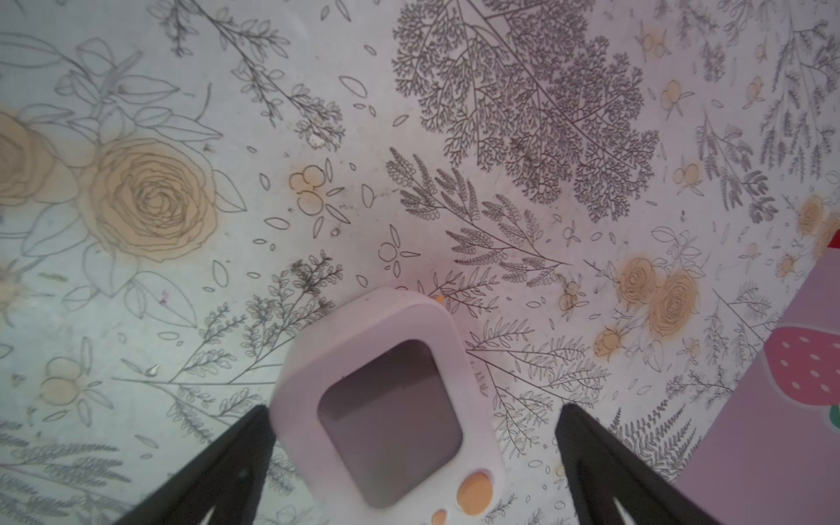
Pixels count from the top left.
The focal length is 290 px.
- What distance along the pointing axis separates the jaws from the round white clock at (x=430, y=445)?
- 0.7 cm
